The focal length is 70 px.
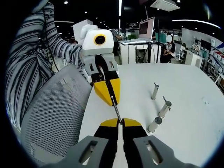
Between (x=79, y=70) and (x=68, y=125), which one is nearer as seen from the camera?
(x=68, y=125)

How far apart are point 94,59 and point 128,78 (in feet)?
0.84

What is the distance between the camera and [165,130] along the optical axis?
0.501ft

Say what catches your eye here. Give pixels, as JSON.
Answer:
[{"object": "grey mesh chair", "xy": [53, 115]}]

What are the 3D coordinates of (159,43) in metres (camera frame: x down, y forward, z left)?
(-1.024, 1.346, -1.051)

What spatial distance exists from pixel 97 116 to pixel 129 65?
418 millimetres

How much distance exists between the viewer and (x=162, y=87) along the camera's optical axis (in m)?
0.30

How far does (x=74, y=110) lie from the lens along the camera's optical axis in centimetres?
23.4

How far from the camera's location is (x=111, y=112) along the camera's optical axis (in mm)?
238

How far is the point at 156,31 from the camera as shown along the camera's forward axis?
1.28 metres

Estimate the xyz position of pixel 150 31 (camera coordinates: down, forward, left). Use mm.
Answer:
(-455, 452, -290)

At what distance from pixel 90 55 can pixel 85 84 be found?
201 mm

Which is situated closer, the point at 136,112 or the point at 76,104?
the point at 136,112

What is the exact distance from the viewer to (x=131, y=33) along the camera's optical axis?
374.4 centimetres

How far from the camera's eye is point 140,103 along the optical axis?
0.835ft

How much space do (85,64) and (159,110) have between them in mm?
264

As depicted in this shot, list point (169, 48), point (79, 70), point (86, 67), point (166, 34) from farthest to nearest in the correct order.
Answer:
1. point (169, 48)
2. point (166, 34)
3. point (79, 70)
4. point (86, 67)

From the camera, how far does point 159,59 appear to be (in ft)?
6.05
